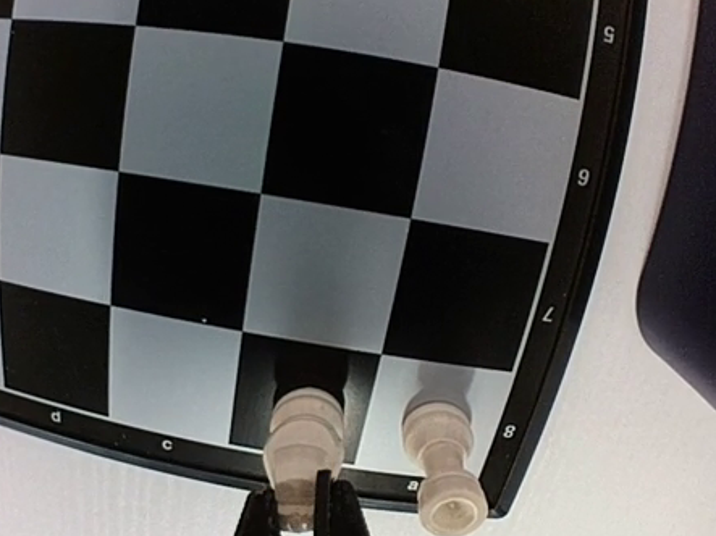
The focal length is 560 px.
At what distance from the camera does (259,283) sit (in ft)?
0.39

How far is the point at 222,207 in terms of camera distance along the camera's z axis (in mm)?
113

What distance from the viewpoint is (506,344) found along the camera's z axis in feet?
0.41

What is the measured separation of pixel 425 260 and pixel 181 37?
6.9 cm

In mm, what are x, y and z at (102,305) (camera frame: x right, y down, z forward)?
(-59, 9, 119)

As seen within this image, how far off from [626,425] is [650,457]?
0.02 meters

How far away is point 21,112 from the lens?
0.10 meters

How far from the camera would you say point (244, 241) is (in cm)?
11.6

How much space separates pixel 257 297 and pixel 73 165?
0.05 m

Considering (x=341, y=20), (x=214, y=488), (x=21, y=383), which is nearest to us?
(x=341, y=20)

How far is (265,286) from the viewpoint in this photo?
0.12 meters

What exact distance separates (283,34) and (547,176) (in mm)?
62

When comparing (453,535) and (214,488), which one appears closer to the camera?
(453,535)

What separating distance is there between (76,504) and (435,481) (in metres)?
0.12

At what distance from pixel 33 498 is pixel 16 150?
0.401 feet

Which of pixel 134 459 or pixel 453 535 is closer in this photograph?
pixel 453 535

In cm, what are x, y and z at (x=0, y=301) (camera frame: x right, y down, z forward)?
(-8.8, 1.0, 11.8)

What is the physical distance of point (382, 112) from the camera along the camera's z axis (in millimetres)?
108

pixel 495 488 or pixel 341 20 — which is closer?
pixel 341 20

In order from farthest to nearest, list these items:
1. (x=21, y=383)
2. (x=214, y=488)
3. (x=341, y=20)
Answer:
(x=214, y=488)
(x=21, y=383)
(x=341, y=20)

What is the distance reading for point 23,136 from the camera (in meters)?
0.11

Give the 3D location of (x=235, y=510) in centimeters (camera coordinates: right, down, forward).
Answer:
(-3.6, 7.5, 15.6)

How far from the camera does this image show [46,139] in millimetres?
107
